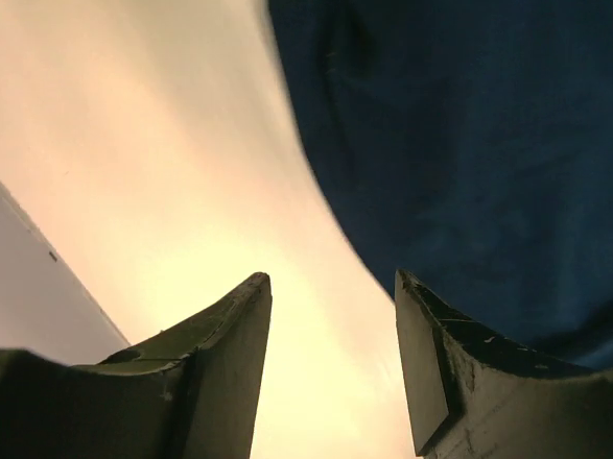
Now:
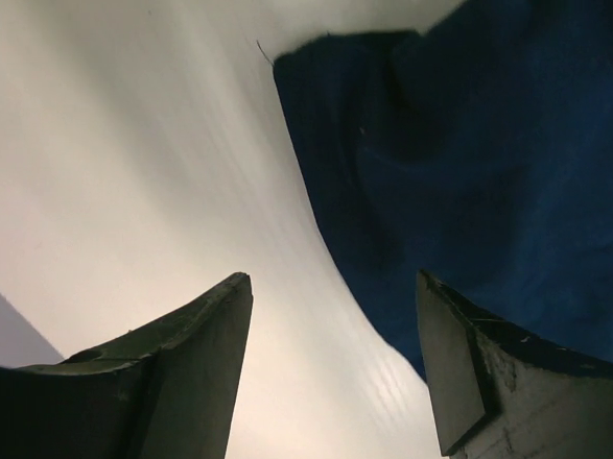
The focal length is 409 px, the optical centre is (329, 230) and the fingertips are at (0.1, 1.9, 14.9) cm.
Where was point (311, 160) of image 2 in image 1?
[299, 88]
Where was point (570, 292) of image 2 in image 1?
[519, 214]
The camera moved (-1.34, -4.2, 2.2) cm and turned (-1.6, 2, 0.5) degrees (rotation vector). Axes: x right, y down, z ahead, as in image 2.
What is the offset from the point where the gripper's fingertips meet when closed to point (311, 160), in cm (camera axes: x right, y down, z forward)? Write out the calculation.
In image 1: (299, 88)
Lens distortion: small
With the camera's turn undone = (299, 88) rotated by (1.6, -2, -0.5) degrees = (283, 75)
Disparity in y = 75 - 160 = -85 px
Pixels from centre = 75 - 230 = -155 px
Depth = (focal length × move down - pixels from centre × move ahead) / disparity = (409 × (-4.2) - (-155) × 2.2) / (-85) = (-1717.8 - (-341)) / (-85) = -1376.8 / (-85) = 16.2 cm
Right of the camera = (x - centre x) × depth / focal length = (311 - 329) × 16.2 / 409 = -0.7 cm
Down from the camera = (y - centre y) × depth / focal length = (160 - 230) × 16.2 / 409 = -2.8 cm
Offset = (right, down, depth) - fingertips = (-0.7, -2.8, 16.2) - (0.1, 1.9, 14.9) = (-0.8, -4.7, 1.3) cm
Is that point where the fingertips would close? no
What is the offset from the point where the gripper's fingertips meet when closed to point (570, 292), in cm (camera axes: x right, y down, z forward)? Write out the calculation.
In image 1: (519, 214)
Lens distortion: small
With the camera's turn undone = (519, 214) rotated by (1.6, -2, -0.5) degrees = (502, 201)
Disparity in y = 201 - 292 = -91 px
Pixels from centre = 201 - 230 = -29 px
Depth = (focal length × move down - pixels from centre × move ahead) / disparity = (409 × (-4.2) - (-29) × 2.2) / (-91) = (-1717.8 - (-63.8)) / (-91) = -1654 / (-91) = 18.2 cm
Right of the camera ≈ 10.9 cm
Down from the camera ≈ 2.8 cm
Offset = (right, down, depth) - fingertips = (10.9, 2.8, 18.2) - (0.1, 1.9, 14.9) = (10.8, 0.9, 3.3) cm
Is that point where the fingertips would close? no
